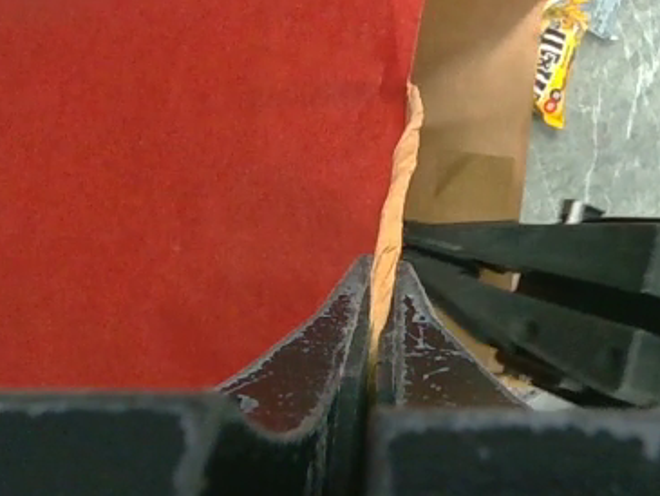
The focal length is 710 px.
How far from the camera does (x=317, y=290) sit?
0.188 meters

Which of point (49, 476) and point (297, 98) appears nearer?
point (49, 476)

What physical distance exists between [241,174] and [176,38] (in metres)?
0.052

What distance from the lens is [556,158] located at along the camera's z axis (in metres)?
0.597

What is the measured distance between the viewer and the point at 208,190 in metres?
0.209

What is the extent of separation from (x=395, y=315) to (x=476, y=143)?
236 mm

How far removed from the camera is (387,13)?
199mm

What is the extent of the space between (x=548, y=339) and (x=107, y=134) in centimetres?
15.4

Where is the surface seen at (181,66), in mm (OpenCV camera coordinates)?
(-45, -56, 219)

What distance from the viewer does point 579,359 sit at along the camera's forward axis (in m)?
0.222

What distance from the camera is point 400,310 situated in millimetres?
112

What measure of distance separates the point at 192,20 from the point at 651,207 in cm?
55.5

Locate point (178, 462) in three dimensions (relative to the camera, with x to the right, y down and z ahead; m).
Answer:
(-0.007, 0.010, 0.035)

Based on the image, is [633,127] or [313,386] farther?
[633,127]

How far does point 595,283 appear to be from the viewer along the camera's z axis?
0.227 metres

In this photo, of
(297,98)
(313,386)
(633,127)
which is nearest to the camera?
(313,386)

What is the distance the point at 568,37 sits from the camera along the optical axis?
22.86 inches

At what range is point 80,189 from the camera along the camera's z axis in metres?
0.220

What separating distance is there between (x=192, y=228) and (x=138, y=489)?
17.7 centimetres

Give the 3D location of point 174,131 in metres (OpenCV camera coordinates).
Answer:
(-0.046, -0.035, 0.215)

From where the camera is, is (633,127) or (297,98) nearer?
(297,98)

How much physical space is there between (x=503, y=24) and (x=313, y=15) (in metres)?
0.129

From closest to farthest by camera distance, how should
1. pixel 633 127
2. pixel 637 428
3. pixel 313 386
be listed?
1. pixel 637 428
2. pixel 313 386
3. pixel 633 127
